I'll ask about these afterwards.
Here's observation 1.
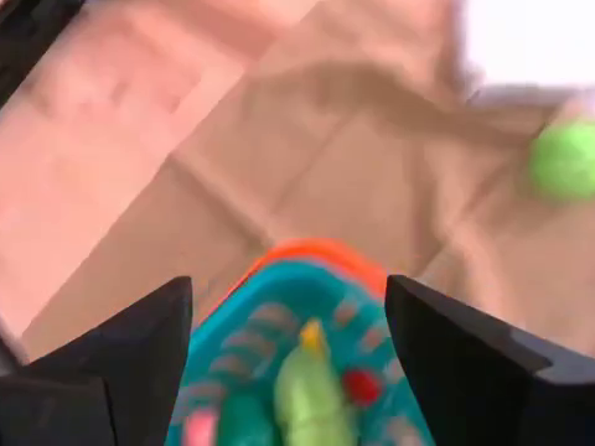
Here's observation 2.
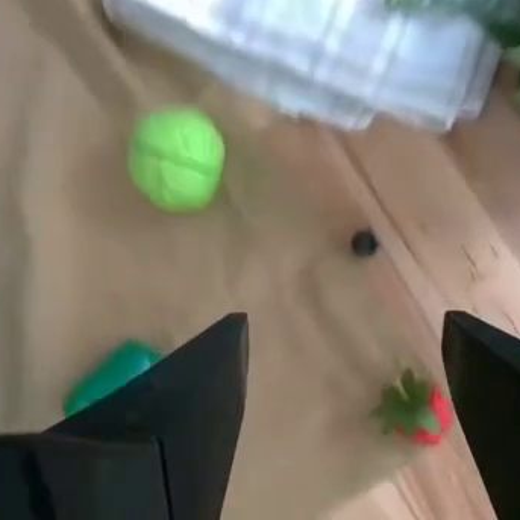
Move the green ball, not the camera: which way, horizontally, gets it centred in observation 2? right
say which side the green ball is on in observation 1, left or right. right
